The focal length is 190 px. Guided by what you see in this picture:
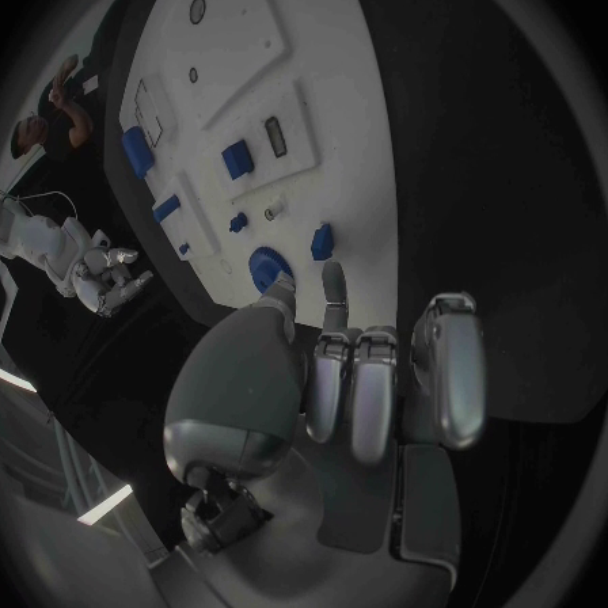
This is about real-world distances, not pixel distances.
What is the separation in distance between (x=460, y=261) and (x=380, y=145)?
9.3cm

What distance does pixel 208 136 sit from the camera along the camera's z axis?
144 millimetres

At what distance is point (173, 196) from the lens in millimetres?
203

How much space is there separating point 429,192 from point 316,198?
8.7cm

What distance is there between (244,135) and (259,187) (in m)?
0.045

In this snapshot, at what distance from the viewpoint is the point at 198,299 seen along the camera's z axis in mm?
460

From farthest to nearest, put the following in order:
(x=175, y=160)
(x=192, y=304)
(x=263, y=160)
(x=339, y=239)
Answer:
1. (x=192, y=304)
2. (x=175, y=160)
3. (x=339, y=239)
4. (x=263, y=160)

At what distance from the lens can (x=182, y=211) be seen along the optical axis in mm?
221

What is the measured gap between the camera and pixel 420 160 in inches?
3.63

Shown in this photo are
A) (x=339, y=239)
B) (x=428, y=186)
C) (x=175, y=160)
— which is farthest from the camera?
(x=175, y=160)

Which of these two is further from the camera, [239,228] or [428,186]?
[239,228]

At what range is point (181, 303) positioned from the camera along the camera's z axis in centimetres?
60.0

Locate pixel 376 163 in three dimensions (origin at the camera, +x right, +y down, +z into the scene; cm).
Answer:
(4.9, -7.6, 10.5)

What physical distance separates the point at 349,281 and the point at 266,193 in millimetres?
106

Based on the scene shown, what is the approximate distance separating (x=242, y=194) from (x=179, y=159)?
0.111 metres

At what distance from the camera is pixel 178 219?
0.238 metres

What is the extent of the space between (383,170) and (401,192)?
0.059 feet

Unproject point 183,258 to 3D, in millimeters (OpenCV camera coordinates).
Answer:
(-236, -73, 314)

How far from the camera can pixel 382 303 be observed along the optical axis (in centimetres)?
17.5

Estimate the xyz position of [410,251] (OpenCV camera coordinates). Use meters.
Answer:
(0.086, -0.034, 0.133)

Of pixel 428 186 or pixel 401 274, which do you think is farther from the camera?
pixel 401 274

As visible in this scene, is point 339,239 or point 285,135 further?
point 339,239

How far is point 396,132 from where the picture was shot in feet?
0.291
